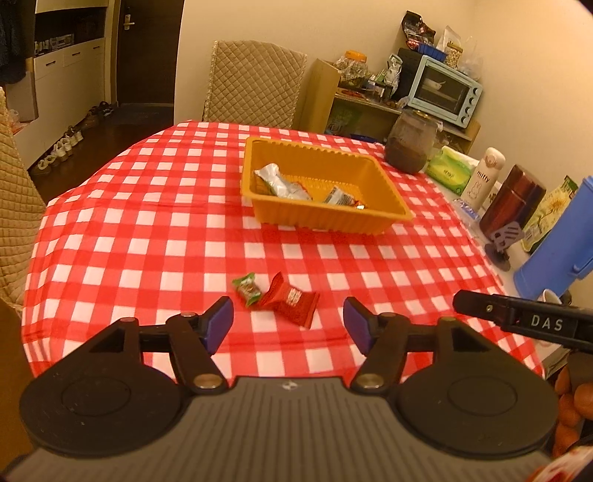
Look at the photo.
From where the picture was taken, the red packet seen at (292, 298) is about 0.309 meters away.
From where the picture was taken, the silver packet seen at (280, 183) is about 0.444 meters away.
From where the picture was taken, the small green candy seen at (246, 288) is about 0.321 meters away.
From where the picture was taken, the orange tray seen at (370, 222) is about 0.430 meters away.
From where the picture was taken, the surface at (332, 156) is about 0.544 meters away.
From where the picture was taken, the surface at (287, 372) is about 0.265 meters away.
